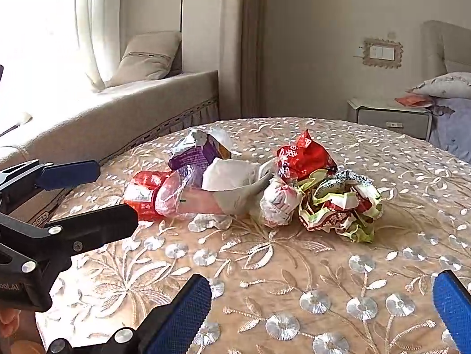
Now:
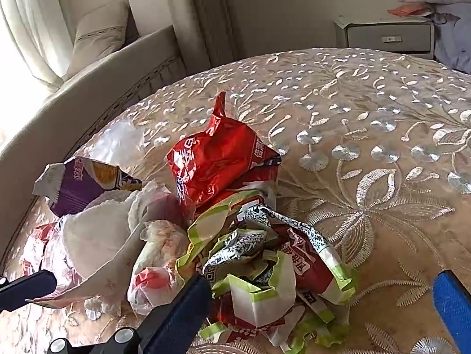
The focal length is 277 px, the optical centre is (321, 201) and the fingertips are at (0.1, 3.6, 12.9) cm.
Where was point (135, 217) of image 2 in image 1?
[260, 173]
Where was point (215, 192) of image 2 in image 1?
[306, 173]
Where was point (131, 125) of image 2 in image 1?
[225, 133]
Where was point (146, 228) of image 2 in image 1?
[272, 177]
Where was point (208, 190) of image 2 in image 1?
[302, 172]
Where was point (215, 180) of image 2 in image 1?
[307, 168]
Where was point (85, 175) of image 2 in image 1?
[214, 147]
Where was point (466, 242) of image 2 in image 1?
[430, 218]
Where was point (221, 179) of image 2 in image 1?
[310, 168]
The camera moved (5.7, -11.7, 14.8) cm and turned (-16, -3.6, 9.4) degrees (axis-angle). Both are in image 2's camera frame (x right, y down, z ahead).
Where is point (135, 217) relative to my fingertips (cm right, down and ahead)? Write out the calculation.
In image 1: (260, 173)
Lens distortion: too large to triangulate
Depth ≈ 14.2 cm
Right of the camera ≈ -11.5 cm
Down from the camera ≈ 1.0 cm
Offset = (right, down, depth) − fingertips = (-11.5, 1.0, 14.2) − (0.1, 3.6, 12.9) = (-11.6, -2.6, 1.3) cm
Would closing now pinch that exact spot? no
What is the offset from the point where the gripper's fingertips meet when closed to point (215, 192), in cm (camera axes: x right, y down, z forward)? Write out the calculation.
In image 1: (306, 173)
Lens distortion: small
With the camera's turn undone = (306, 173) rotated by (16, 3.6, -9.4) degrees = (312, 93)
Parallax in y = 93 − 192 = -99 px
Pixels from centre = 93 − 201 = -108 px
Depth = (focal length × move down − pixels from centre × move ahead) / parallax = (277 × (-11.7) − (-108) × 14.8) / (-99) = (-3240.9 − (-1598.4)) / (-99) = -1642.5 / (-99) = 16.6 cm
Right of the camera ≈ -6.7 cm
Down from the camera ≈ -0.5 cm
Offset = (right, down, depth) − fingertips = (-6.7, -0.5, 16.6) − (0.1, 3.6, 12.9) = (-6.8, -4.1, 3.7) cm
Would closing now pinch that exact spot? no
